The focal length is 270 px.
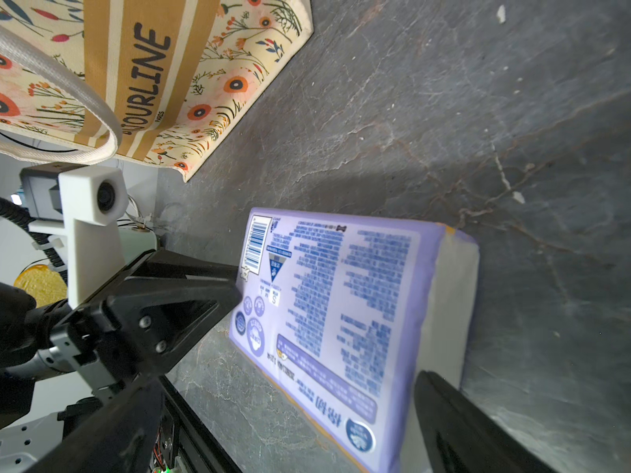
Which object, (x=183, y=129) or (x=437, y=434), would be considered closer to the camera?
(x=437, y=434)

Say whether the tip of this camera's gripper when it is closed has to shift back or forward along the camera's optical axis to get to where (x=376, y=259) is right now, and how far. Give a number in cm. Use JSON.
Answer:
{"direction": "forward", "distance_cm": 2.0}

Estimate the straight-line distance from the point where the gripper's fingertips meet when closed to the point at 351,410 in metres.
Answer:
0.03

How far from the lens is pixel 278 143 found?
28.0cm

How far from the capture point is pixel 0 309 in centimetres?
15.5

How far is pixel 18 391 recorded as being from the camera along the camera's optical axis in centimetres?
19.1

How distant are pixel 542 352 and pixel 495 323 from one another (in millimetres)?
18

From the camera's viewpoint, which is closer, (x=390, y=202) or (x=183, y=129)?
(x=390, y=202)

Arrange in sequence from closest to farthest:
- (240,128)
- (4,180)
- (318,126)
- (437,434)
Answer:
(437,434), (318,126), (240,128), (4,180)

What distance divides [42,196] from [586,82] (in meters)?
0.27

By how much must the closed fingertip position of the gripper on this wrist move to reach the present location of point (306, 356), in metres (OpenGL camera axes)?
(0.005, -0.005, -0.037)

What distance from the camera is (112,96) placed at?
0.845ft

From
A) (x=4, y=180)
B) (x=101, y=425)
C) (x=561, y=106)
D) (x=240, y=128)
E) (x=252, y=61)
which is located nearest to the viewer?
(x=101, y=425)

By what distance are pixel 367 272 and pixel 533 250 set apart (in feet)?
0.24

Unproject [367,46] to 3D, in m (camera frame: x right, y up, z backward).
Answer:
(0.038, 0.134, -0.205)

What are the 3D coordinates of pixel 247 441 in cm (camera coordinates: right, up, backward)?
(-7.1, -19.7, -26.7)

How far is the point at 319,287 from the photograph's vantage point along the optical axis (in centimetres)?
13.3

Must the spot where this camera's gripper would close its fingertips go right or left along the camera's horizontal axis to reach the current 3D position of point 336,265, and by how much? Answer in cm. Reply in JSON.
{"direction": "right", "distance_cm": 1.9}

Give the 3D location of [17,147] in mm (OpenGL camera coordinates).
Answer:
(-350, 98, -273)

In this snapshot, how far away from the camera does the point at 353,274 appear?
0.12 metres

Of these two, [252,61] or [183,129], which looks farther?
[183,129]

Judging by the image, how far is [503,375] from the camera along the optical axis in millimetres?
130

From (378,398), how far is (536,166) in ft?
0.38

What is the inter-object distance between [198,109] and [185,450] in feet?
1.49

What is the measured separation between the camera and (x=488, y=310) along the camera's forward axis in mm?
136

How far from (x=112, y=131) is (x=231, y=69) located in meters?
0.14

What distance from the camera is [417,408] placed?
0.332 feet
